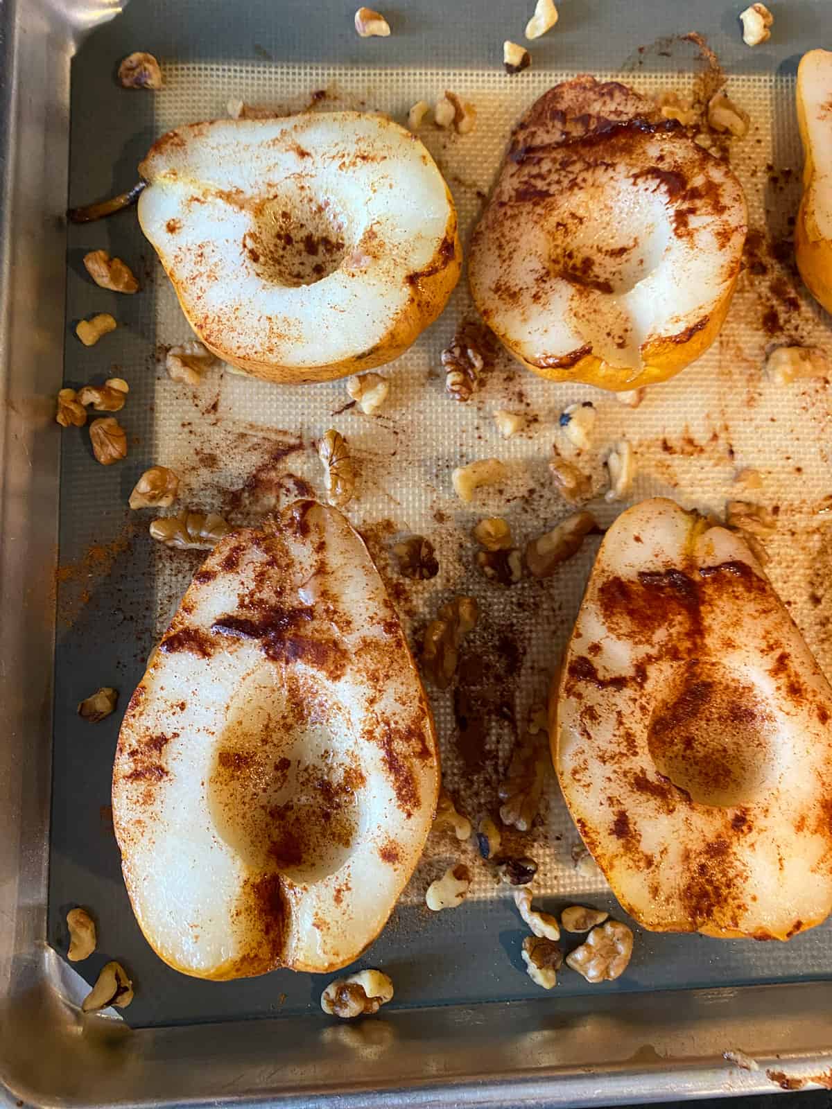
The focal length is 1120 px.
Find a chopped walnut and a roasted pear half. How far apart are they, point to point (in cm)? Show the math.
Chopped walnut: pixel (524, 782), depth ≈ 25.9 cm
Roasted pear half: pixel (276, 757), depth ≈ 24.4 cm
Gap in the image plane ≈ 5.6 cm
Depth gap = 25.9 − 24.4 = 1.5 cm
Total distance = √(gap in the image plane² + depth gap²) = √(5.6² + 1.5²) = 5.8 cm
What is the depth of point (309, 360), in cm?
24.7
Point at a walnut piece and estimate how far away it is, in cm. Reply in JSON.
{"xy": [447, 639], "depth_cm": 26.2}
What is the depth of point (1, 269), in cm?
25.7
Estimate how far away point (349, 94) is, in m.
0.276
